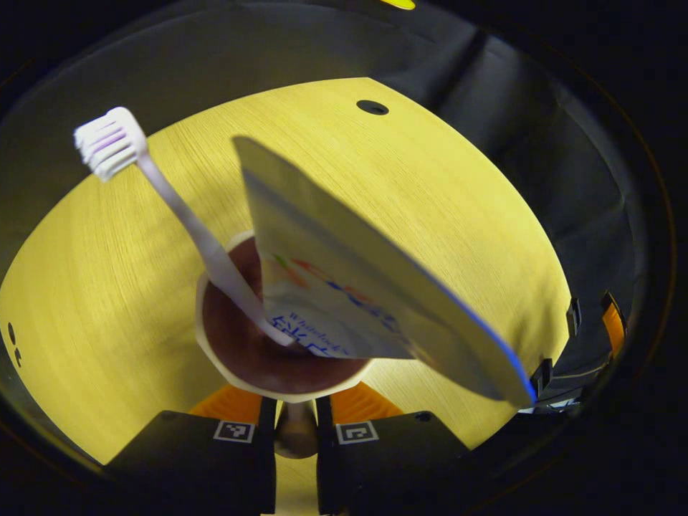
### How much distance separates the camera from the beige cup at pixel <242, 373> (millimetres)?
~72 millimetres

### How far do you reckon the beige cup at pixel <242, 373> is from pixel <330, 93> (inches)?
~16.6 inches

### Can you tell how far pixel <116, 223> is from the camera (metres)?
~0.155 metres

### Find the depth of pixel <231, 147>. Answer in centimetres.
~21.6 centimetres

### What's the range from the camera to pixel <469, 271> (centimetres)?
~24.5 centimetres

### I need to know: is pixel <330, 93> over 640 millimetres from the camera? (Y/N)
N

